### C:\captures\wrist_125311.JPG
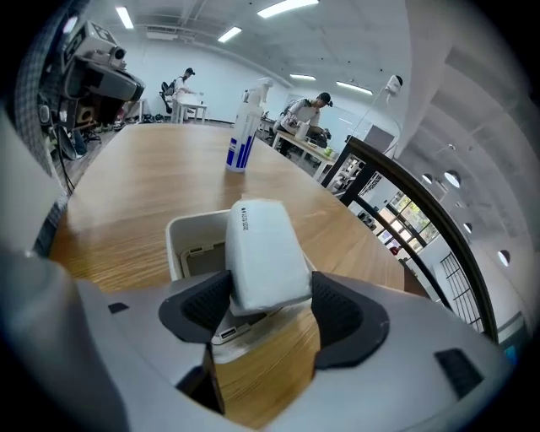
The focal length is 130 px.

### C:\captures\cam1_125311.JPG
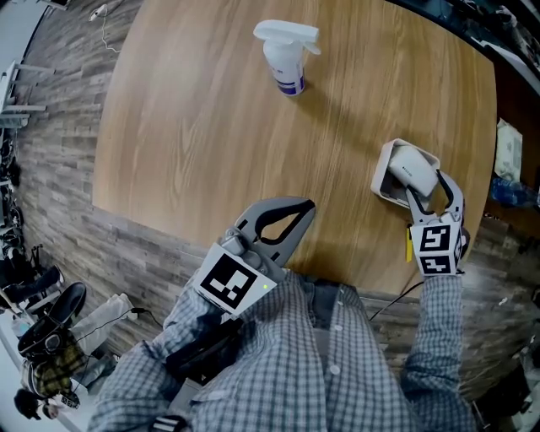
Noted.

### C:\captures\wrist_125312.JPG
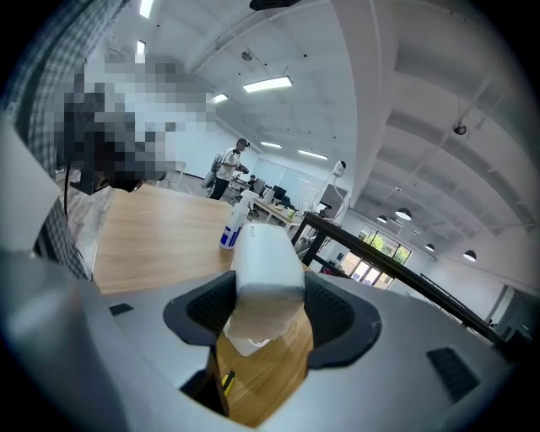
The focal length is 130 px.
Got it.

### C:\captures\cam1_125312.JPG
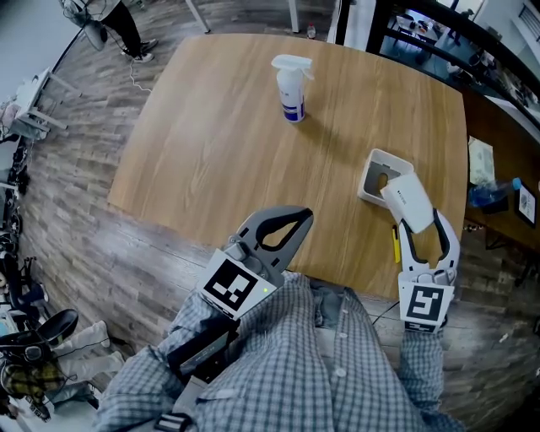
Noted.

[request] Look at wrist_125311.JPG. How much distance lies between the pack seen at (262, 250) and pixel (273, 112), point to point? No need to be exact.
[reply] Just about 637 centimetres.
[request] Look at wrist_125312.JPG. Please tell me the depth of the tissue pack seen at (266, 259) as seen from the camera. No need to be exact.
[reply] About 10 centimetres from the camera.
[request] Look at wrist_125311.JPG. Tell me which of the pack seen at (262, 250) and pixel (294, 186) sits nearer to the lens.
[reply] It looks like the pack seen at (262, 250) is nearer.
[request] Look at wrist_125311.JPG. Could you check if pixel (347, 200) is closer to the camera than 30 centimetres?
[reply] no
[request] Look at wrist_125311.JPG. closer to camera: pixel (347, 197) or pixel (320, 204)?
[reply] The closer one is pixel (320, 204).
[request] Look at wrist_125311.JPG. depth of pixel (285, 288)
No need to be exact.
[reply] About 8 centimetres.
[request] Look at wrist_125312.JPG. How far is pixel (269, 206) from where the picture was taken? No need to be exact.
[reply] 220 centimetres or so.
